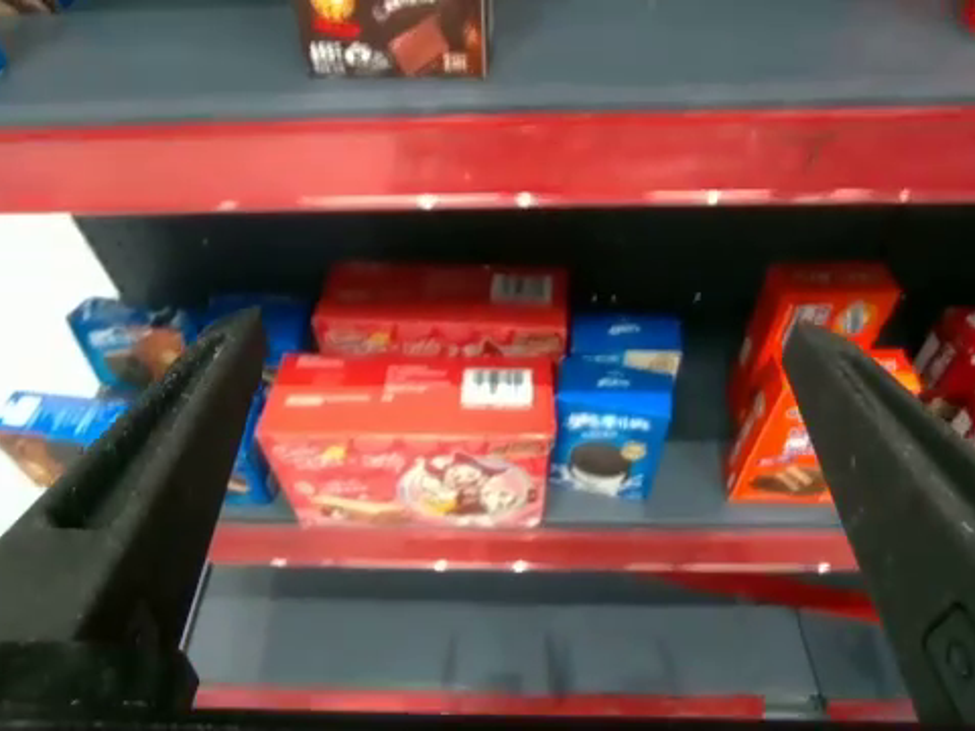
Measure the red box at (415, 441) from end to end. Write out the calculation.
Actual size ≈ 24.0 cm
Endpoints: (258, 440), (551, 443)
Size in the image = √((551 − 258)² + (443 − 440)²) = 293 px
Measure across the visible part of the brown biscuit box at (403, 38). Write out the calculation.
Actual size ≈ 9.1 cm
Endpoints: (301, 38), (486, 38)
Size in the image = 486 − 301 = 185 px
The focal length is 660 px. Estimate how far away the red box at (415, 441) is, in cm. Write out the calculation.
Distance = focal length × actual size ÷ size in the image = 660 × 24.0 ÷ 293 = 54.1 cm
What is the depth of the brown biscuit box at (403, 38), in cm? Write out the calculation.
Distance = focal length × actual size ÷ size in the image = 660 × 9.1 ÷ 185 = 32.5 cm
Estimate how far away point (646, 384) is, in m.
0.570
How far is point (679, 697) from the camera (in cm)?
95.1
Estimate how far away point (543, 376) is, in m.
0.560
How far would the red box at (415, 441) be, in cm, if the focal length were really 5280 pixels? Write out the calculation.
Distance = focal length × actual size ÷ size in the image = 5280 × 24.0 ÷ 293 = 432.5 cm
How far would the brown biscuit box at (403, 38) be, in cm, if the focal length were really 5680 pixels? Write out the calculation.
Distance = focal length × actual size ÷ size in the image = 5680 × 9.1 ÷ 185 = 279.4 cm
